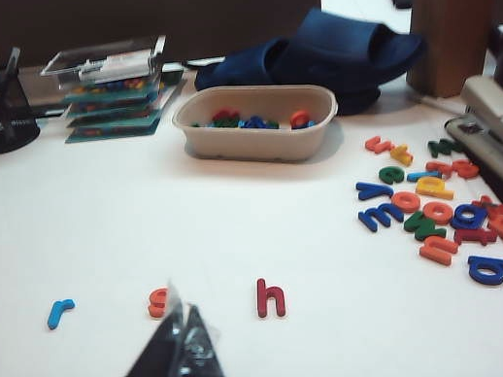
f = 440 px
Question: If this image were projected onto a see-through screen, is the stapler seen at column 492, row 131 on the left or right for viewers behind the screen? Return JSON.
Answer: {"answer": "left"}

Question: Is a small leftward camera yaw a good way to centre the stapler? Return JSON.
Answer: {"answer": "no"}

